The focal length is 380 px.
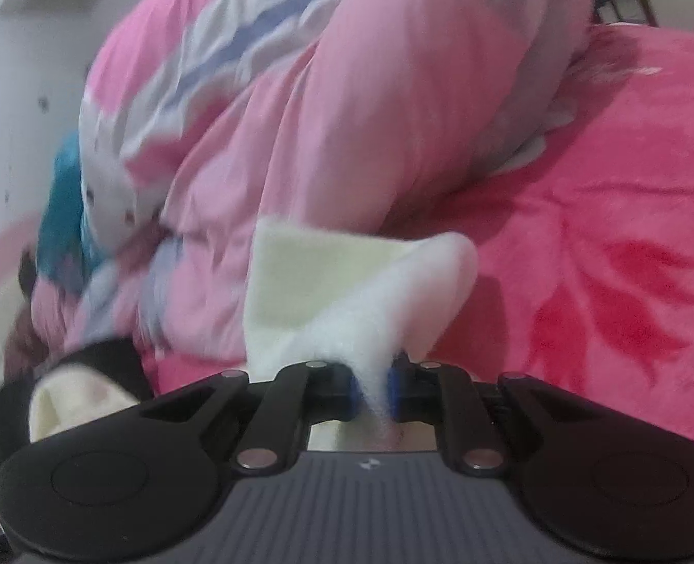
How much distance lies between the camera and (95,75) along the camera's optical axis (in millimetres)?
460

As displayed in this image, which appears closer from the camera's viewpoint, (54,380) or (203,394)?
(203,394)

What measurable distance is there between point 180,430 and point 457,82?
0.872ft

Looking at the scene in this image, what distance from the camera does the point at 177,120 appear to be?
0.43 meters

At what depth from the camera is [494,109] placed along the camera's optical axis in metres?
0.26

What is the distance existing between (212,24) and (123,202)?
0.30m

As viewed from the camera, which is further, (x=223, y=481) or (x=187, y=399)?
(x=187, y=399)

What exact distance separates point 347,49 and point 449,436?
0.29 meters

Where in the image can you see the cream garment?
[352,289]

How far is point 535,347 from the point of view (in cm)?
19.5

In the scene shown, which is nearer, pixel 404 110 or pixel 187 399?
pixel 187 399

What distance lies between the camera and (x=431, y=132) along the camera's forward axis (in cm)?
24.7

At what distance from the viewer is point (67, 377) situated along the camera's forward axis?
0.38m

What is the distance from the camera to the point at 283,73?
0.36 metres

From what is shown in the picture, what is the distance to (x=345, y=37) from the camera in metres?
0.27

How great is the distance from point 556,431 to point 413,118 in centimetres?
23.1

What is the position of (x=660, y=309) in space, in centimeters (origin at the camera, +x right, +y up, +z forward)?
(15.7, -1.6, 14.4)

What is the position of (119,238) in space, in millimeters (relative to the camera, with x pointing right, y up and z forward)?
(-391, 69, 565)

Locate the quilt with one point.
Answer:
(311, 120)
